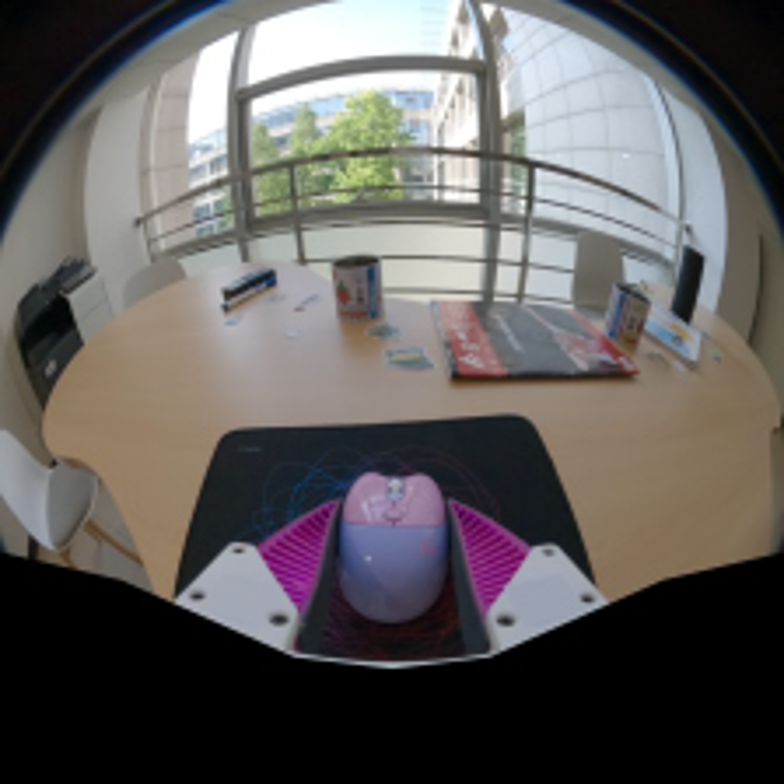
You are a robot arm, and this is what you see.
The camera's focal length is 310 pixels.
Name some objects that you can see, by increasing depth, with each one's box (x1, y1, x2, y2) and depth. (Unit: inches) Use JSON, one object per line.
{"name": "black mouse pad", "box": [175, 416, 592, 662], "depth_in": 8.9}
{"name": "printed cylindrical tin", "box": [606, 284, 651, 343], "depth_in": 13.9}
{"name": "small paper card", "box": [385, 346, 434, 371], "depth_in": 14.1}
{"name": "red and black magazine", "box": [430, 301, 637, 378], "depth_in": 15.1}
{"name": "printed cylindrical tin", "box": [332, 256, 382, 322], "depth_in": 16.0}
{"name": "small paper card", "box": [364, 322, 399, 340], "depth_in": 16.3}
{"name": "white chair", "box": [122, 259, 186, 308], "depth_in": 39.6}
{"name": "white chair", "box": [570, 231, 623, 312], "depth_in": 42.9}

